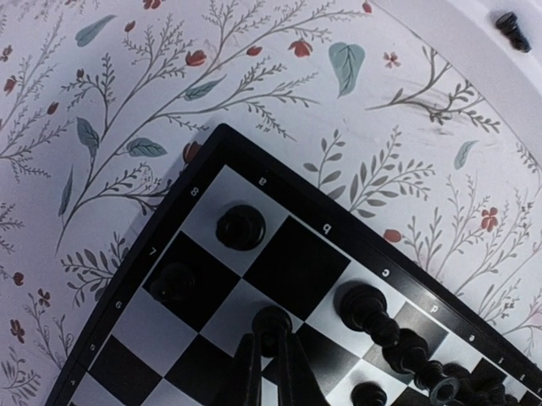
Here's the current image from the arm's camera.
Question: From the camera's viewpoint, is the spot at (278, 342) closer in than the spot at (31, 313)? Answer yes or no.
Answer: Yes.

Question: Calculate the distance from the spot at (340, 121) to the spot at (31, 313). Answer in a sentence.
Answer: It's about 21.4 cm.

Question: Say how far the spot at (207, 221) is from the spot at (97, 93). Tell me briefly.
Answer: 10.4 cm

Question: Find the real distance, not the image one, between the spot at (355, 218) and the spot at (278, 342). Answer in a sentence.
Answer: It's about 5.7 cm.

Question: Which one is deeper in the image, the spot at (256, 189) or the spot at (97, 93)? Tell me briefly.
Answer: The spot at (97, 93), by depth.

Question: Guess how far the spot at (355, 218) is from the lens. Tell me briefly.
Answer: Estimated at 11.3 cm.

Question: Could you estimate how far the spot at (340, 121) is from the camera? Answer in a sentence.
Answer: That's 13.2 cm.

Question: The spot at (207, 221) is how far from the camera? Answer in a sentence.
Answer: It's 11.4 cm away.

